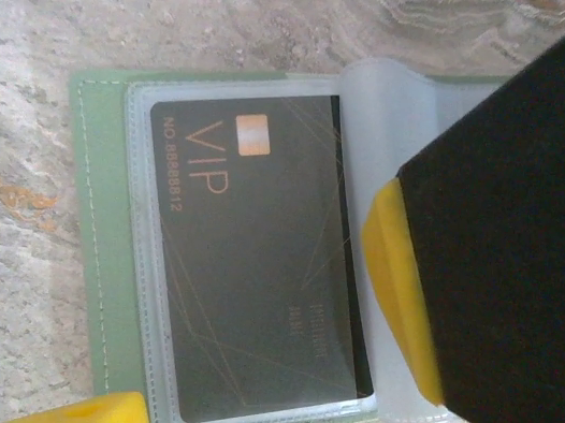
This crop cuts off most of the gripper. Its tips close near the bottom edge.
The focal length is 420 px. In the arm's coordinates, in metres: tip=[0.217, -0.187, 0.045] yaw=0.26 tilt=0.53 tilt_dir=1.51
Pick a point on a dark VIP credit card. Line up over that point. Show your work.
Dark VIP credit card: pixel (260, 258)
Going straight down, the gripper lands at: (292, 389)
Offset right in the picture ≈ -0.009 m
Offset up in the picture ≈ 0.037 m
Picture right, in the arm's axes = (cos(yaw), sin(yaw)) = (cos(0.26), sin(0.26)) = (0.966, 0.257)
Picture up, in the arm's axes = (-sin(yaw), cos(yaw)) = (-0.257, 0.966)
Move = offset right × picture right + offset up × picture up = -0.009 × (0.966, 0.257) + 0.037 × (-0.257, 0.966) = (-0.018, 0.033) m
Goal = tip + move = (0.217, -0.187) + (-0.018, 0.033) = (0.199, -0.154) m
Length of the move = √((-0.018)² + 0.033²) = 0.038 m
Already lined up (within 0.02 m)? 0.038 ≥ 0.02, so no
